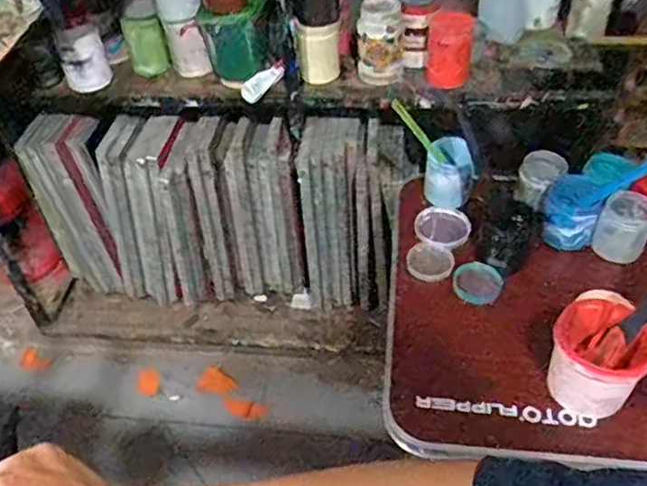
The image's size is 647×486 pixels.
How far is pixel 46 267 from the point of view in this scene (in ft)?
6.154

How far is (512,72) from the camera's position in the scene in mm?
1437

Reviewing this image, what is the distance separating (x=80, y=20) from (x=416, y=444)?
3.494ft

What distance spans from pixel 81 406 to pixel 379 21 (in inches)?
51.84

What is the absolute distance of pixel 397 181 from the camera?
1.506 metres

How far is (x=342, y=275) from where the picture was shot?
1707 millimetres

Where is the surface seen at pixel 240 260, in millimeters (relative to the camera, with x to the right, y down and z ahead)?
(-224, 48, 1770)

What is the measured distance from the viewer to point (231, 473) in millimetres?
1754

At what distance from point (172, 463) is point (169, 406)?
16.0 cm

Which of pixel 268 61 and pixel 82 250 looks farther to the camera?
pixel 82 250

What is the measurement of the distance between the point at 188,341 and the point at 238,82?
0.781 metres

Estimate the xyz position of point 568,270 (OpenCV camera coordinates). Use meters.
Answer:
(0.442, 0.050, 1.190)

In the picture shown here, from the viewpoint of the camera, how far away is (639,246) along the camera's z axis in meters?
1.124

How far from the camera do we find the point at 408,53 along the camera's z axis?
1380mm

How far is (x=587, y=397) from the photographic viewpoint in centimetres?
91.0

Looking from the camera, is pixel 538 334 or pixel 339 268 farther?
pixel 339 268

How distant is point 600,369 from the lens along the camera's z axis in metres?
0.869

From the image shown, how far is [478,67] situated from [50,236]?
1.236 metres

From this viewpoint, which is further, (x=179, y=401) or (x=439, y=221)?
(x=179, y=401)

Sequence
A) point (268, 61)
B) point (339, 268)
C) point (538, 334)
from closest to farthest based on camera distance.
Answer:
point (538, 334)
point (268, 61)
point (339, 268)

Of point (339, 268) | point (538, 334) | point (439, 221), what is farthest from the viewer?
point (339, 268)

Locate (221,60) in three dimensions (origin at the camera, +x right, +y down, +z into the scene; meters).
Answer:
(-0.221, -0.394, 1.413)

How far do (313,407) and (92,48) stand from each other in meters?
1.090
